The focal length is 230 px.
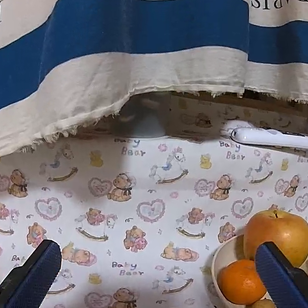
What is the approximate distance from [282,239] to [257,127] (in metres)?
0.253

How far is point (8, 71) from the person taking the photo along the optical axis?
7.01 inches

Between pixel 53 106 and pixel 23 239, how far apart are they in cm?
20.6

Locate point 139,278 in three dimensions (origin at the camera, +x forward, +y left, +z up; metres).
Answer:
(0.236, 0.018, -0.141)

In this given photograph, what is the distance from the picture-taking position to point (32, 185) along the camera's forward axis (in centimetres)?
26.0

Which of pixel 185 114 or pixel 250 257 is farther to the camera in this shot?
pixel 185 114

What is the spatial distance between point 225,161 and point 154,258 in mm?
155

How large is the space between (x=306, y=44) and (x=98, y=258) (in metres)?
0.397

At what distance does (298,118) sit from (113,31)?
440 mm

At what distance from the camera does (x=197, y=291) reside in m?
0.215

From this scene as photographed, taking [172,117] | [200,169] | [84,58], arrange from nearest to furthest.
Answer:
[84,58] → [200,169] → [172,117]

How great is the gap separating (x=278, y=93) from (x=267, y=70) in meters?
0.042

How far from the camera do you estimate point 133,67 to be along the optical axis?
0.223 metres

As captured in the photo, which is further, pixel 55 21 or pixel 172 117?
pixel 172 117

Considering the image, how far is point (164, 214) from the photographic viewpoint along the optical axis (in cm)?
29.5

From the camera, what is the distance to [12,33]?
17.4cm

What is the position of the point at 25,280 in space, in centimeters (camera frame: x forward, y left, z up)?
(6.7, 4.9, -4.6)

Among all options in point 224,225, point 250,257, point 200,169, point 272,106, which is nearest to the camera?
point 250,257

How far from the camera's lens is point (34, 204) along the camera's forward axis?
26.4 centimetres

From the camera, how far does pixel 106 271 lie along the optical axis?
24.3 centimetres

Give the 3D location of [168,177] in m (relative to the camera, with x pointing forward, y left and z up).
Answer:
(0.284, -0.018, -0.029)

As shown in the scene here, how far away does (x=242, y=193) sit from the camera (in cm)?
30.8

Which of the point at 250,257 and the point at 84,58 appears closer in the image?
the point at 84,58
